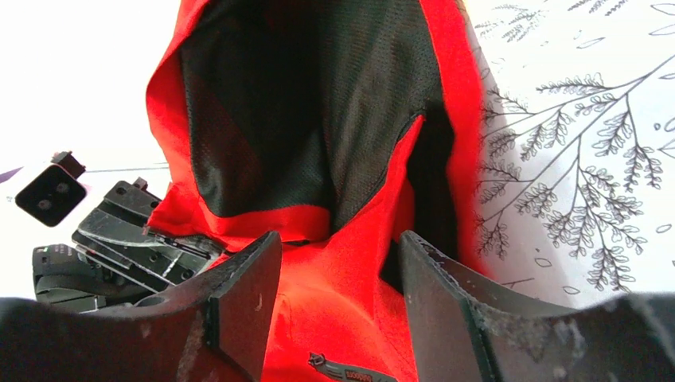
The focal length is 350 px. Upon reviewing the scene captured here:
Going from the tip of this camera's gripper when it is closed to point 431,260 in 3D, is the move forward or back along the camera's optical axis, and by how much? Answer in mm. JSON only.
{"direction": "back", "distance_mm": 46}

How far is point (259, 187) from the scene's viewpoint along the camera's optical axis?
258 mm

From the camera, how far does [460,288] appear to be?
82 millimetres

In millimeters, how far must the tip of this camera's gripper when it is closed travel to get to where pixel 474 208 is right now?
79

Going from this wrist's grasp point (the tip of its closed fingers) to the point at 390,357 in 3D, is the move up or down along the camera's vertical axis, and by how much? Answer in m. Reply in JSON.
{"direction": "down", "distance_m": 0.086}

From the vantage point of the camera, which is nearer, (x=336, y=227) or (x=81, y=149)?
(x=336, y=227)

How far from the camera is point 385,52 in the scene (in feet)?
0.720

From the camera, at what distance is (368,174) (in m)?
0.247

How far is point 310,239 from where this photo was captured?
0.284 meters

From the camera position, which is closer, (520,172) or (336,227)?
(520,172)

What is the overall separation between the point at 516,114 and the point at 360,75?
0.383 ft

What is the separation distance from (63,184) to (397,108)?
10.81 inches

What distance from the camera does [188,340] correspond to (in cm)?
6.1

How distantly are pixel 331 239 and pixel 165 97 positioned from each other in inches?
5.76

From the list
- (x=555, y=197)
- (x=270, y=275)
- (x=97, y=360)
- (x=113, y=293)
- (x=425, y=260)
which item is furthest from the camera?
(x=113, y=293)

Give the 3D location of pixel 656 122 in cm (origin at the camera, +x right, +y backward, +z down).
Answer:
(11.1, -12.0, -2.5)

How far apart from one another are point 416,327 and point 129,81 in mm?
657

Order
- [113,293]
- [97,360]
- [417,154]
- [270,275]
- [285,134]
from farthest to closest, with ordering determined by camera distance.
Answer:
[113,293], [285,134], [417,154], [270,275], [97,360]

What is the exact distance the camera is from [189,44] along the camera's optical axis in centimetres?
18.9

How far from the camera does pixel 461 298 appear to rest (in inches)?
2.95

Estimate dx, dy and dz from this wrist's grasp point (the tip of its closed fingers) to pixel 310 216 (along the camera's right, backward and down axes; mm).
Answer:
(-24, -125, -1)

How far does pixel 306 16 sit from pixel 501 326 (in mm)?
280

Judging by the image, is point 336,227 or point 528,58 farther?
point 336,227

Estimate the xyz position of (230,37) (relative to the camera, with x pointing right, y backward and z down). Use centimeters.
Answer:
(-6.7, -20.8, -9.6)

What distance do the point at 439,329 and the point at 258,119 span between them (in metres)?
0.195

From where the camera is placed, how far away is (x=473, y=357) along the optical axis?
65 mm

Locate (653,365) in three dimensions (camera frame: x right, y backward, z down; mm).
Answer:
(29, -32, 16)
